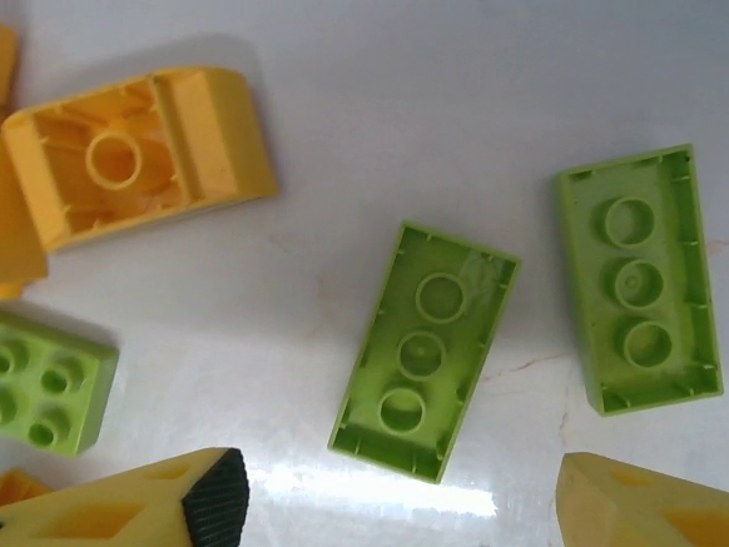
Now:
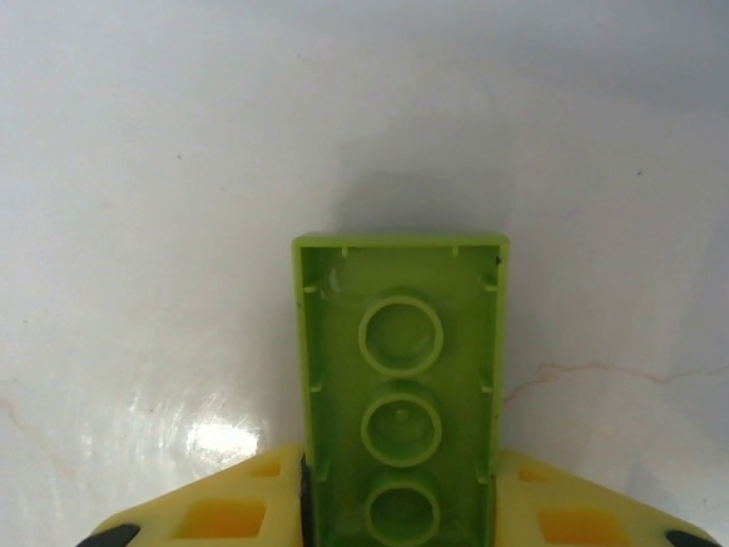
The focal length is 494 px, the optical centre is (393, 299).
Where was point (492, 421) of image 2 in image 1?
[699, 261]
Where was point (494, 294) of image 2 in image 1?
[688, 181]
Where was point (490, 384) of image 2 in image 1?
[695, 240]
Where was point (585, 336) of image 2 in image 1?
out of view
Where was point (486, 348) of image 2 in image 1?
[683, 219]
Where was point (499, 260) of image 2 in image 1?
[688, 159]
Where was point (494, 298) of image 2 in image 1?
[688, 183]
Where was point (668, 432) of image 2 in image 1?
out of view
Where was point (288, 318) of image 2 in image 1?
[534, 224]
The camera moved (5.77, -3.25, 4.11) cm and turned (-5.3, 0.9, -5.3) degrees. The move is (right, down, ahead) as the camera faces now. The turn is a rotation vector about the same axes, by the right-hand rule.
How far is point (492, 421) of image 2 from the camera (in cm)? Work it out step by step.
Match in image 1: (699, 261)
Lens distortion: small
With the camera's turn undone = (699, 261) rotated by (5.3, -0.9, 5.3) degrees = (695, 243)
Shift in x = 695 - 492 = 203 px
Pixels from centre = 695 - 393 = 302 px
Depth = (focal length × move right - pixels from centre × move ahead) / shift = (494 × 5.77 - 302 × 4.11) / 203 = (2850.38 - 1241.22) / 203 = 1609.16 / 203 = 7.9 cm
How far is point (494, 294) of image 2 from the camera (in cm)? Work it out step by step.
Match in image 1: (688, 181)
Lens distortion: small
With the camera's turn undone = (688, 181) rotated by (5.3, -0.9, 5.3) degrees = (696, 161)
Shift in x = 696 - 494 = 202 px
Pixels from centre = 696 - 393 = 303 px
Depth = (focal length × move right - pixels from centre × move ahead) / shift = (494 × 5.77 - 303 × 4.11) / 202 = (2850.38 - 1245.33) / 202 = 1605.05 / 202 = 7.9 cm
